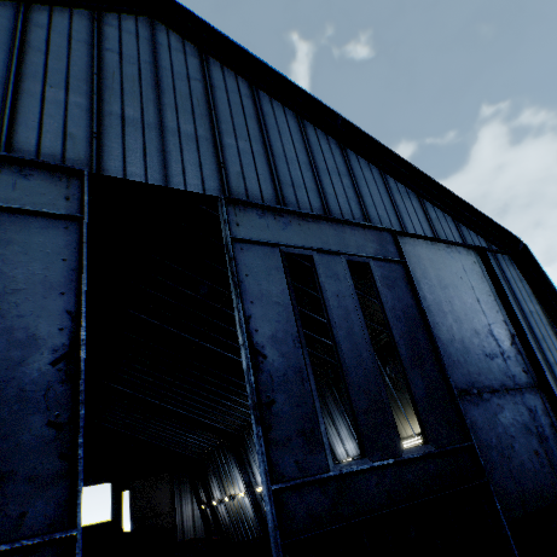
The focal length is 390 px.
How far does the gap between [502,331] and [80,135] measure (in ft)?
35.4

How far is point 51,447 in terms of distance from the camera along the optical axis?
463 centimetres

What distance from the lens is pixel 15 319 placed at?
5276 mm

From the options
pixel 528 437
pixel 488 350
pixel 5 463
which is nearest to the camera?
pixel 5 463

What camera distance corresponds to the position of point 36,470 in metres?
4.46

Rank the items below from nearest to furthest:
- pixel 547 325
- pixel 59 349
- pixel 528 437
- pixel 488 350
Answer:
pixel 59 349, pixel 528 437, pixel 488 350, pixel 547 325

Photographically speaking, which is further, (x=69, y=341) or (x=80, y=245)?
(x=80, y=245)

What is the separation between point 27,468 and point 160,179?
532 cm

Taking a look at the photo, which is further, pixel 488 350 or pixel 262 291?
pixel 488 350

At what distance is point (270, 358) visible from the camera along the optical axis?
21.3 ft

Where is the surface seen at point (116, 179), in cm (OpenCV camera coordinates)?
(-283, -172, 731)

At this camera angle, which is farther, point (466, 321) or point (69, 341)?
point (466, 321)

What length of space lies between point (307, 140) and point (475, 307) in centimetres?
642

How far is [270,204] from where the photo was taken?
845 centimetres

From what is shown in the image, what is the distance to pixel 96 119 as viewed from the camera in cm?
798

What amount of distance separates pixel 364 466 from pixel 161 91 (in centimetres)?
885

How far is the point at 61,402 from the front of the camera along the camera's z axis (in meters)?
4.93

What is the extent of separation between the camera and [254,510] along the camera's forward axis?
105 ft

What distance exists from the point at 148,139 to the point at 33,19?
3332 millimetres

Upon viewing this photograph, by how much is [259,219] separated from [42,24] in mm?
5845

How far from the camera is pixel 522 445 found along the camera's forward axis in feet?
26.6

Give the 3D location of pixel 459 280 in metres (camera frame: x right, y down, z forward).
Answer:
(5.09, 0.08, 10.47)

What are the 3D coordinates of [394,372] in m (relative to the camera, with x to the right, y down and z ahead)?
(5.67, 4.58, 18.00)
